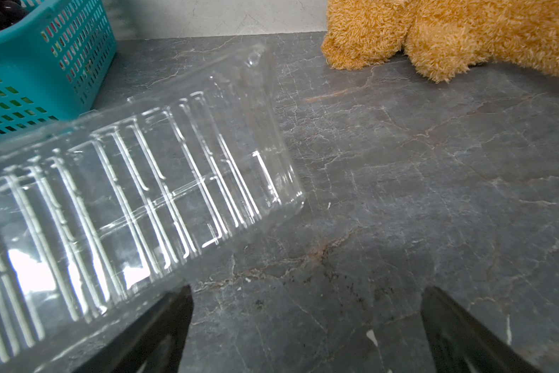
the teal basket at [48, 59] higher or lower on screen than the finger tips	higher
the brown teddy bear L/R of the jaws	right
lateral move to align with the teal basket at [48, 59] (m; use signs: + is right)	-0.260
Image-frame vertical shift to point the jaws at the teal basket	up
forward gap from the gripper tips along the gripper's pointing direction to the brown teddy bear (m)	0.224
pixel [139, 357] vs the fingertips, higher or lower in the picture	lower
